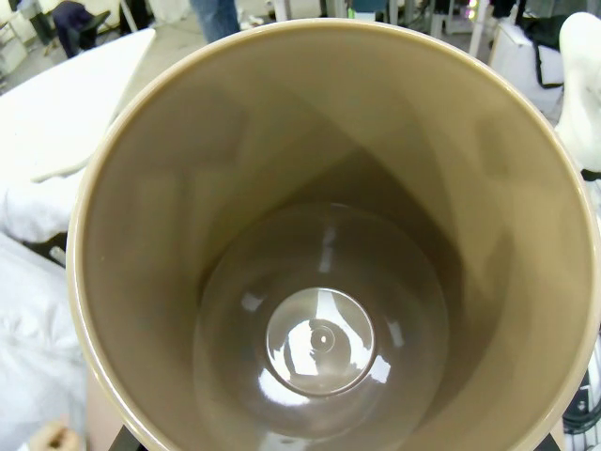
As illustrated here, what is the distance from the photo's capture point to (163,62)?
2.581 meters

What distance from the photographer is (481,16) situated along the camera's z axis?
5.770ft

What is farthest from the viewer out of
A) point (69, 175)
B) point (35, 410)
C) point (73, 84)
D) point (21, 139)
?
point (73, 84)

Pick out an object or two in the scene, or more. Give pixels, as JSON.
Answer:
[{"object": "brown tumbler", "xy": [320, 282]}]

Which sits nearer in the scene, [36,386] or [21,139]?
[36,386]

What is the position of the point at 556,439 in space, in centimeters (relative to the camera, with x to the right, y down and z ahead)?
(30.7, 24.9, 26.5)

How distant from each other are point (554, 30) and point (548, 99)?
50.6 cm

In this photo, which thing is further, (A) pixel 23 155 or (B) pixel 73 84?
(B) pixel 73 84

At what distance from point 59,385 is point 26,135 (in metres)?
0.717

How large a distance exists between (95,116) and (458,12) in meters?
2.988

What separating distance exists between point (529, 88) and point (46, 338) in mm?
2427

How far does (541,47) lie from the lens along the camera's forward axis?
1378mm

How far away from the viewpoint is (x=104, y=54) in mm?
886

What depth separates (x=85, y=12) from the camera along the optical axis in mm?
2538

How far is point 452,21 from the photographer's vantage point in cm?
235.3

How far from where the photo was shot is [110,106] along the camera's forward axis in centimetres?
70.0

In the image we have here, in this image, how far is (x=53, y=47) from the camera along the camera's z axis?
120.18 inches

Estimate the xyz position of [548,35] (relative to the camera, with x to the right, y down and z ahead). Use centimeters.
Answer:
(142.4, -111.9, 133.3)
